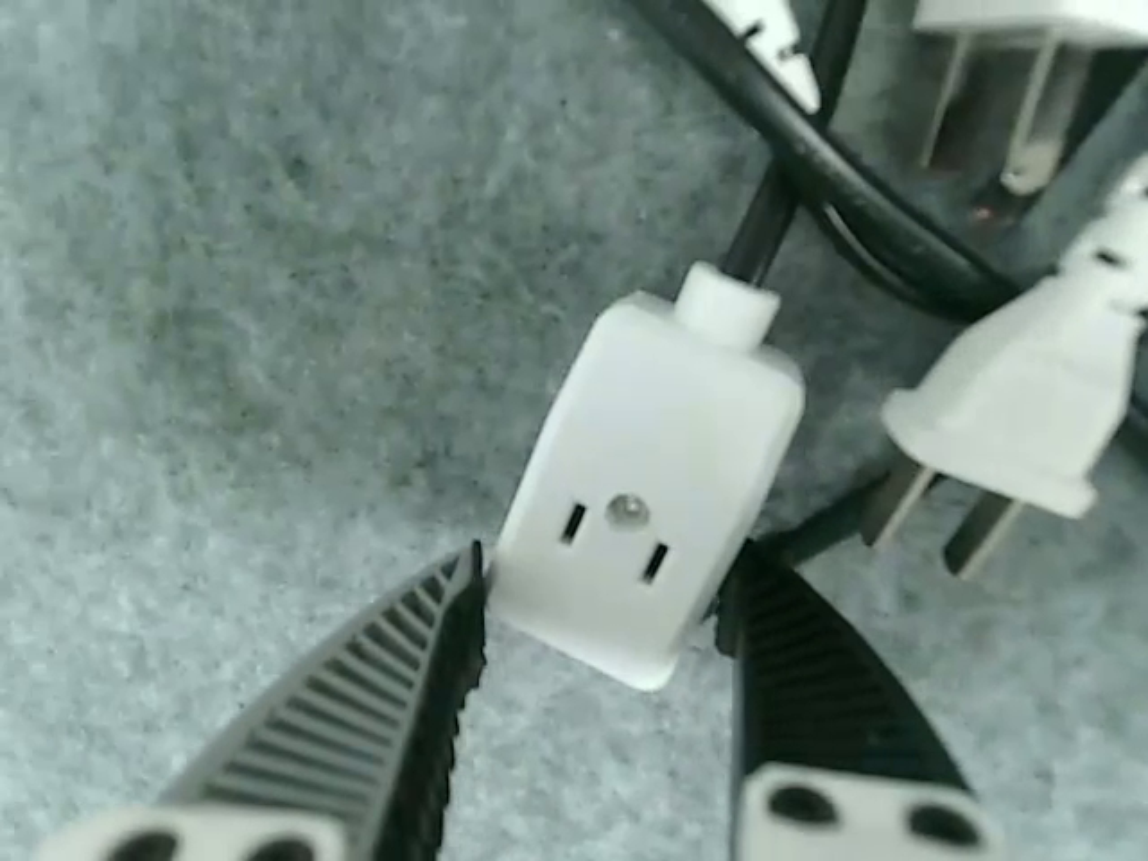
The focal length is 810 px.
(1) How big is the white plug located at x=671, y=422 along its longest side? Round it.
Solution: 6 centimetres
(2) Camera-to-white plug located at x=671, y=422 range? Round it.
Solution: 10 centimetres
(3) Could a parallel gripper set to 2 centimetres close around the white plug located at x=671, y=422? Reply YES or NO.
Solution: NO
